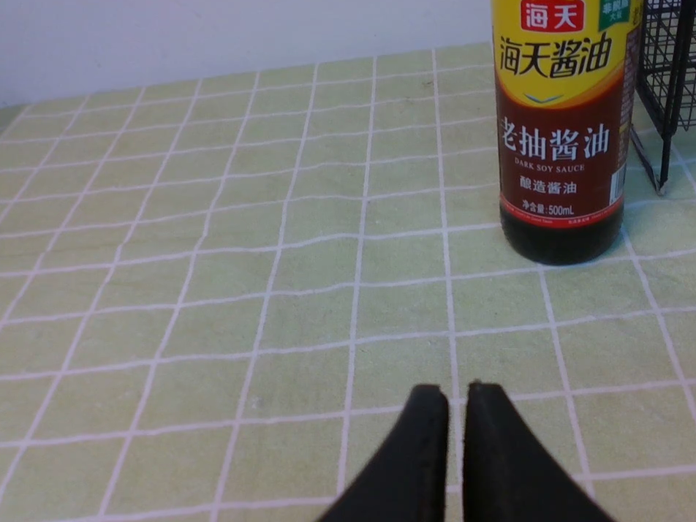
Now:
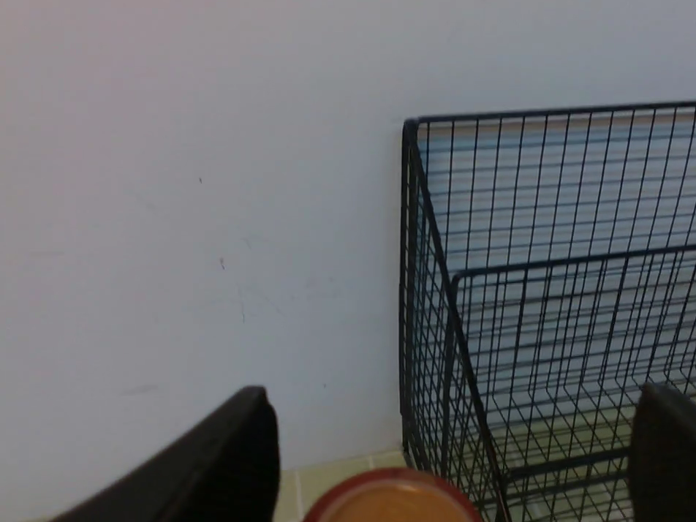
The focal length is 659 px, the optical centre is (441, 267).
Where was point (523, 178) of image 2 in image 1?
out of view
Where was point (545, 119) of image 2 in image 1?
out of view
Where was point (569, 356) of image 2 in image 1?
out of view
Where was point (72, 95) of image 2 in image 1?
out of view
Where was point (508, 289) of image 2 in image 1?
out of view
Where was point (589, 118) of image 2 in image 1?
out of view
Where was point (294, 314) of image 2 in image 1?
out of view
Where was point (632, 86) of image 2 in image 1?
out of view
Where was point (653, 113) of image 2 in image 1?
out of view
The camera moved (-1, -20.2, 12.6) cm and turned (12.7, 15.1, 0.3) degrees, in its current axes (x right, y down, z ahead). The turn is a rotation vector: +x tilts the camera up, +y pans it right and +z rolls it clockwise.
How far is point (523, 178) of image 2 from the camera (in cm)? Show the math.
Same point in image 1: out of view, so can't triangulate
Estimated depth ≈ 38.2 cm
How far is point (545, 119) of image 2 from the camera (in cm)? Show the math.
Same point in image 1: out of view, so can't triangulate
Estimated depth ≈ 36.5 cm
